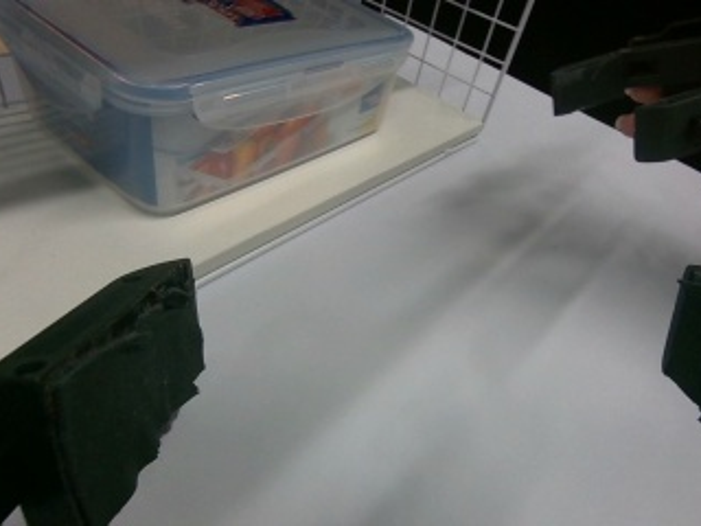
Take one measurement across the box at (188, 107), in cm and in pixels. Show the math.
Real size ≈ 18.9 cm
Edges: (36, 107), (382, 107)
Size in pixels = 382 − 36 = 346 px
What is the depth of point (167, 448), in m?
0.16
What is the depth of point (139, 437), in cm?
6.5
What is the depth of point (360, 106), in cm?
29.5
